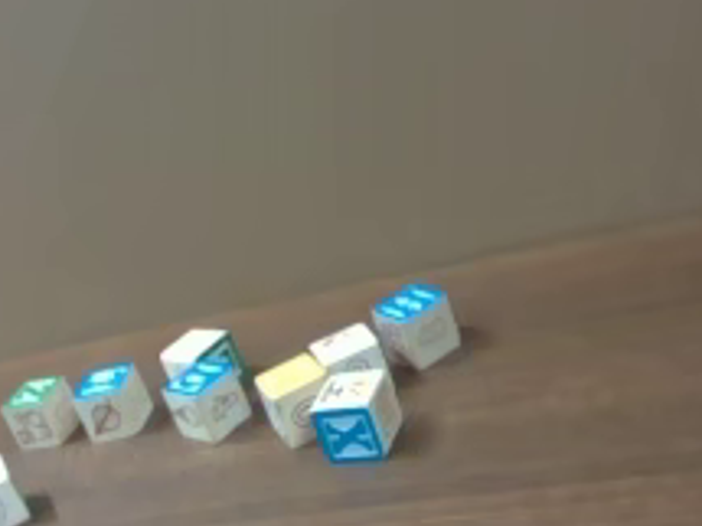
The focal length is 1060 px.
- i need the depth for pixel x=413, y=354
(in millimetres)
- 538 millimetres.
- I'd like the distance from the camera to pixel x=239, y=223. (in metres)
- 0.670 metres.
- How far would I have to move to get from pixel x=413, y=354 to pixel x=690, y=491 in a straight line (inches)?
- 7.0 inches.
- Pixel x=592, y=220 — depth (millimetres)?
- 625 millimetres.
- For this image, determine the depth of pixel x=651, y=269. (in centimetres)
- 56.0 centimetres.
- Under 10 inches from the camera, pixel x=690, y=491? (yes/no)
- No.
